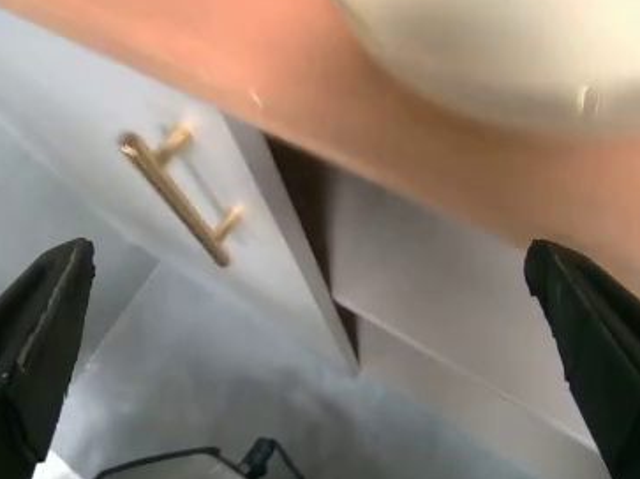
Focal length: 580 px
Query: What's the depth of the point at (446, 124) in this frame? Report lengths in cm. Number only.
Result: 17.8
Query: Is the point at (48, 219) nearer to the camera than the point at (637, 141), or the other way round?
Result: point at (637, 141)
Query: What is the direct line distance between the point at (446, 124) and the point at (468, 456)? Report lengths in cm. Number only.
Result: 78.3
